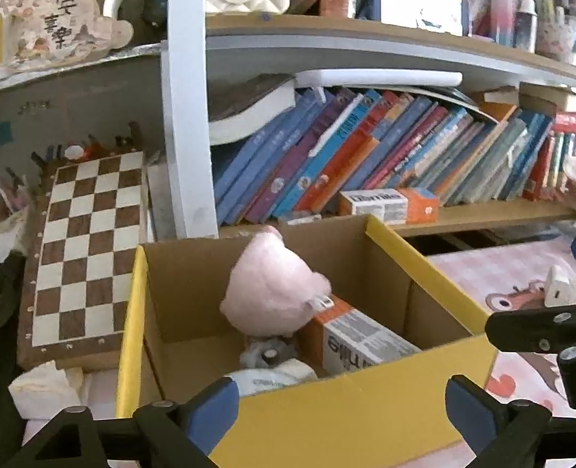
Question: distance from camera to the cardboard box at (352, 418)?
Answer: Around 8.5 inches.

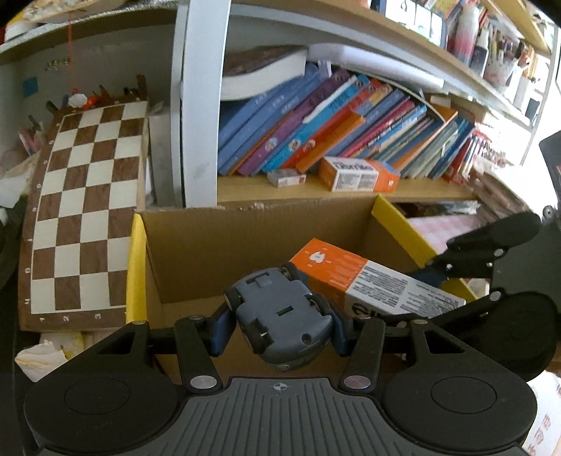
Question: distance from camera to pixel (200, 121)?
Answer: Around 9.5 inches.

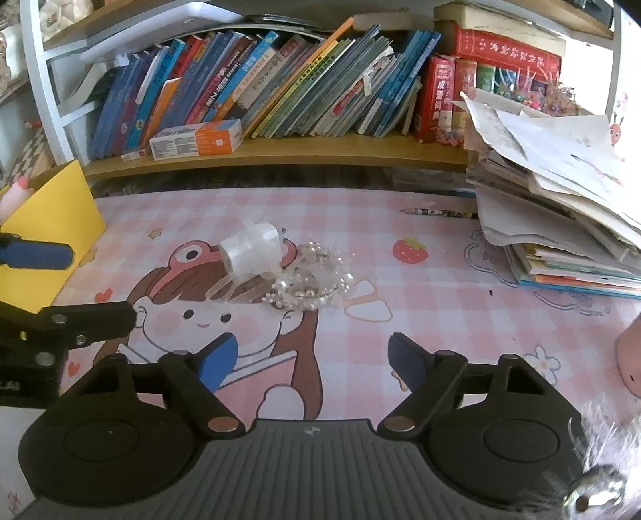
Question: distance from camera to pixel (74, 217)?
Answer: Around 11.7 inches.

